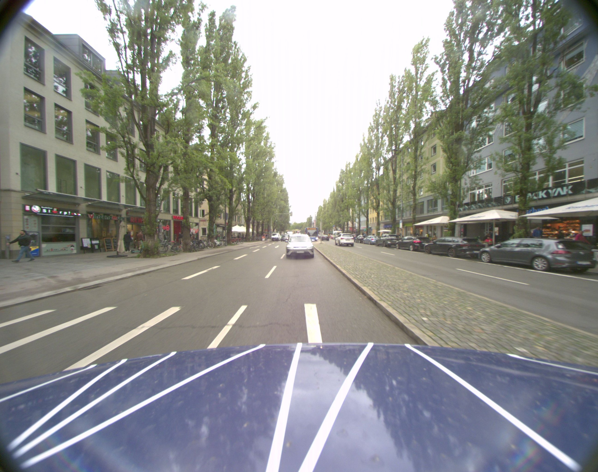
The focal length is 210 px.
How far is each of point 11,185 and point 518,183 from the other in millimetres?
32841

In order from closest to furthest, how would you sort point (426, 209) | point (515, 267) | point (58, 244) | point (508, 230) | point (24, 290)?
1. point (24, 290)
2. point (515, 267)
3. point (58, 244)
4. point (508, 230)
5. point (426, 209)

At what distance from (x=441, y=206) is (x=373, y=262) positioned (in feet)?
92.2

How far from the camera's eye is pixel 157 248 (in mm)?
15114

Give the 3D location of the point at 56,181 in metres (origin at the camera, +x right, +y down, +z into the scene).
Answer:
(-17.33, -4.07, 14.93)

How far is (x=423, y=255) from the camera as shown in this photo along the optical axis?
15710 millimetres

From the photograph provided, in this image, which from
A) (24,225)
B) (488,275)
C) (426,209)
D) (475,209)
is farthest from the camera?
(426,209)

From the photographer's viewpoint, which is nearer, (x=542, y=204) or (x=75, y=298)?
(x=75, y=298)

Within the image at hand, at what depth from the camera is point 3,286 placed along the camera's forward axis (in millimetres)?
6988

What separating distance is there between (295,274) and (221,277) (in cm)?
299

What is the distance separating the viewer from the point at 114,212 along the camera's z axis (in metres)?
19.5

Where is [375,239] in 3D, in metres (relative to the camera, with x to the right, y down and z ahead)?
(11.02, 0.11, 30.57)

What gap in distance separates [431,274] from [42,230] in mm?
23412

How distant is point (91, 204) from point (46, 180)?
3.16m

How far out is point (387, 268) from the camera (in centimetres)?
893

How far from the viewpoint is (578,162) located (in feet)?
55.4

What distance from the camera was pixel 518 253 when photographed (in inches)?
392

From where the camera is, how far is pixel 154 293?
6328 millimetres

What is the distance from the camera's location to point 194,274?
9.27 metres

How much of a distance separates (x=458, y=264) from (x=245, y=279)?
36.6 ft

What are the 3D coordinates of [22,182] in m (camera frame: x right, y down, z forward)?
(-17.44, -3.51, 13.20)

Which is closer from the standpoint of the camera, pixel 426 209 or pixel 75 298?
pixel 75 298

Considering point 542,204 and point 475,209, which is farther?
point 475,209
